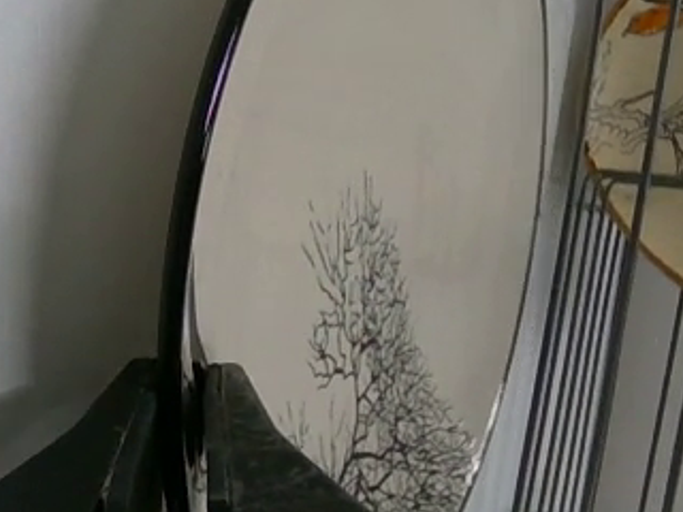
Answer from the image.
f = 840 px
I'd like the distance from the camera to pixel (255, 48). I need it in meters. 0.156 meters.
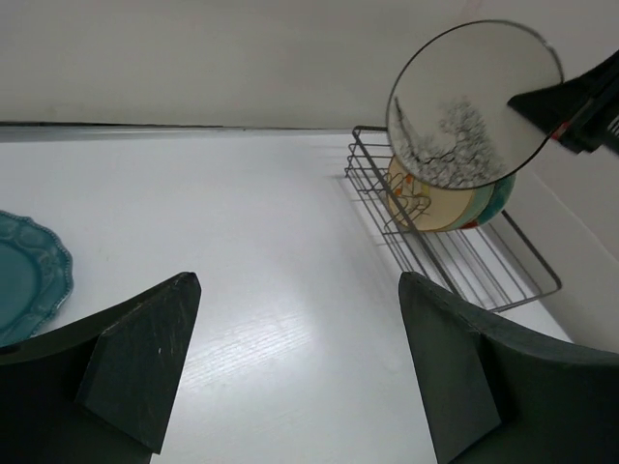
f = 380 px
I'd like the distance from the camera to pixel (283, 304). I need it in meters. 0.546 meters.
